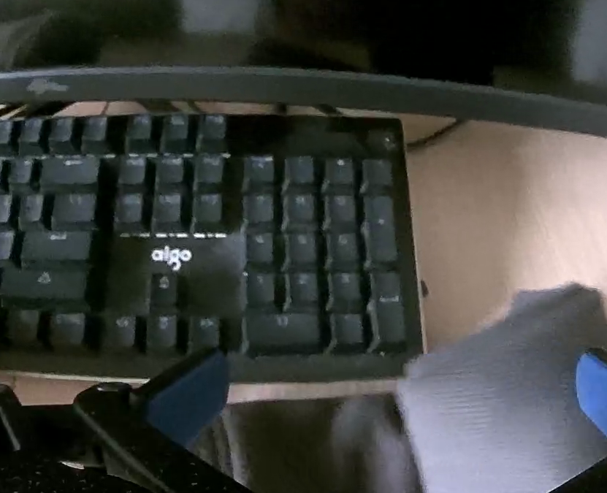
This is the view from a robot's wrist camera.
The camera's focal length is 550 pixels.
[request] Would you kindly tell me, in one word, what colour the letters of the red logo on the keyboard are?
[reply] White
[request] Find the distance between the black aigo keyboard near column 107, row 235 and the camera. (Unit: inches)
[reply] approximately 9.7 in
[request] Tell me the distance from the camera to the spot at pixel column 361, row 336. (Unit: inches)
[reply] approximately 9.0 in
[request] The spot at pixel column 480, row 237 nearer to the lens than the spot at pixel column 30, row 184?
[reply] no
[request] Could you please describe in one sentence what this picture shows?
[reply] A dark computer keyboard rests on a light wooden desk below the edge of a monitor, with a grey ribbed fabric item at the lower right and black gripper parts with blue pads in the foreground.
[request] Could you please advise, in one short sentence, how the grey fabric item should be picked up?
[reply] Pinch a fold of the soft fabric gently and lift it slowly.
